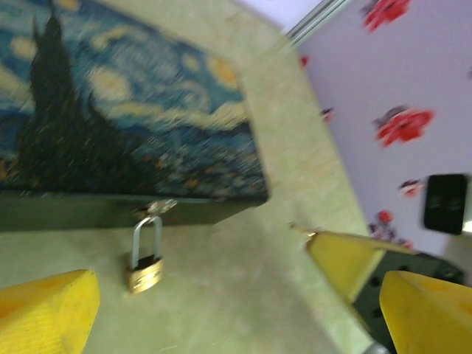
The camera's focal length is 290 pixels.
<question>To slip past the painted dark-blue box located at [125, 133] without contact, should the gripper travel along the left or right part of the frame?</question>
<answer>right</answer>
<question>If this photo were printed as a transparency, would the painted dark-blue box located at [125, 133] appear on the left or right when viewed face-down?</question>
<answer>right</answer>
